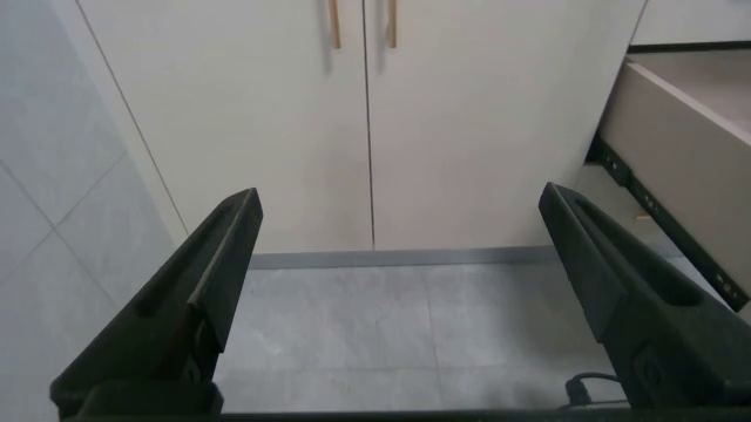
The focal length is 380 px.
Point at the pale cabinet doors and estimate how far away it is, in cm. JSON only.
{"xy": [471, 117], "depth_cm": 67.7}
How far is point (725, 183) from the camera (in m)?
0.45
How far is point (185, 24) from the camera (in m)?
0.57
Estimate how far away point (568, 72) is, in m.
0.62
